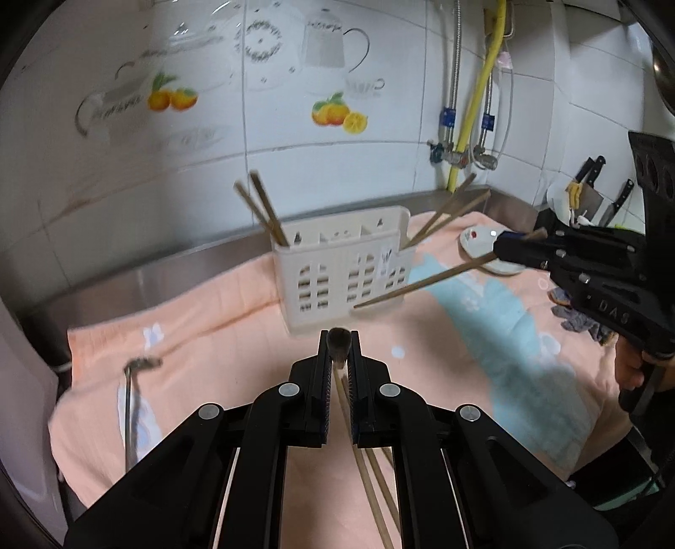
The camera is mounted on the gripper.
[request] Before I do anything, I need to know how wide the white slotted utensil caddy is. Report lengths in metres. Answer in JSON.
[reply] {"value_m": 0.124}
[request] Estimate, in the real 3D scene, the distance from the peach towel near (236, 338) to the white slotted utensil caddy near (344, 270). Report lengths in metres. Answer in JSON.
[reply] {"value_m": 0.178}
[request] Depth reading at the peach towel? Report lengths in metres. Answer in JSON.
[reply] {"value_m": 0.335}
